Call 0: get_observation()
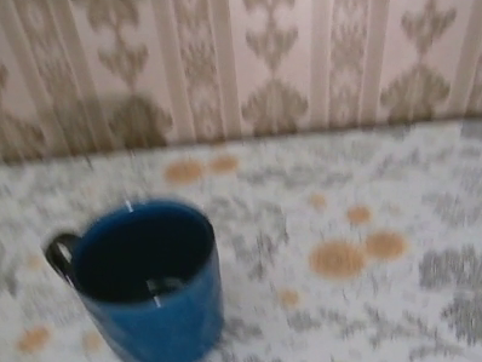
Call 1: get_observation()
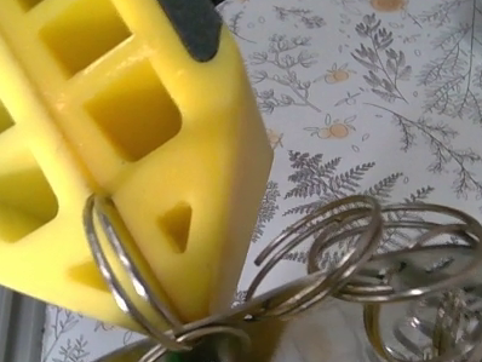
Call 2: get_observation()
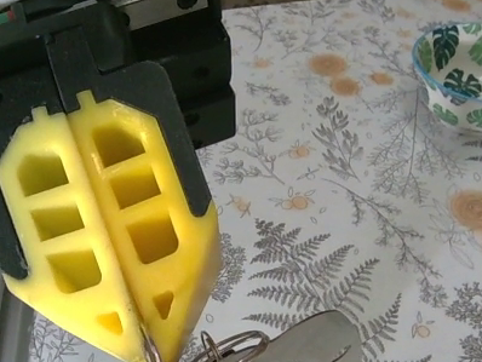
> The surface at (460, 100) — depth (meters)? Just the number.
0.369
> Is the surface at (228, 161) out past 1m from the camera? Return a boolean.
false
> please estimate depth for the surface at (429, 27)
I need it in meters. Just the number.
0.550
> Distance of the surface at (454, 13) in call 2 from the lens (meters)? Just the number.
0.571
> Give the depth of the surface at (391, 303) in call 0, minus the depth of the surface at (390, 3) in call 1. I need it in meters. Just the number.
-0.085
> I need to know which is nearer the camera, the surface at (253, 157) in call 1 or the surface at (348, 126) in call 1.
surface at (253, 157) in call 1
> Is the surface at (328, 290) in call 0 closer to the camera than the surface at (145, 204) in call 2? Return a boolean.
false
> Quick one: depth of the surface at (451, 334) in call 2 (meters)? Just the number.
0.285
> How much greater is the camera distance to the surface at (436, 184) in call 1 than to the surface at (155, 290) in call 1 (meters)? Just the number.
0.226
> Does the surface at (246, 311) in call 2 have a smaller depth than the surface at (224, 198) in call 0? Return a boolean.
true
